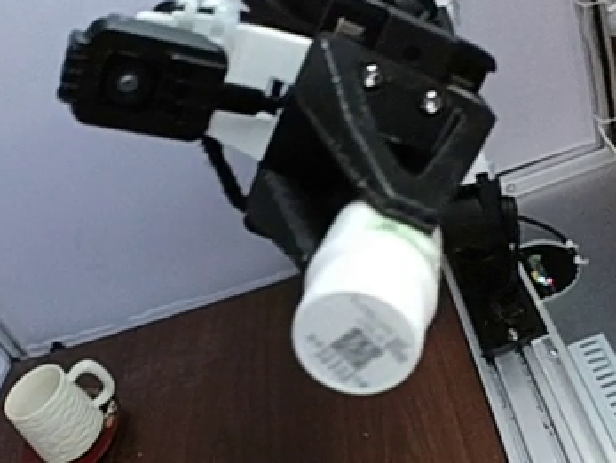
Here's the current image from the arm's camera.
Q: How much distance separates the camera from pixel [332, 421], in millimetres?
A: 581 millimetres
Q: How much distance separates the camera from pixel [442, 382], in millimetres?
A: 568 millimetres
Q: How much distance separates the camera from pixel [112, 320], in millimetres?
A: 937 millimetres
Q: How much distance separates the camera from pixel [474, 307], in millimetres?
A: 621 millimetres
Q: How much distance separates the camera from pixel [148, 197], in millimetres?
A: 819 millimetres
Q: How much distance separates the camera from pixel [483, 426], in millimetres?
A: 508 millimetres
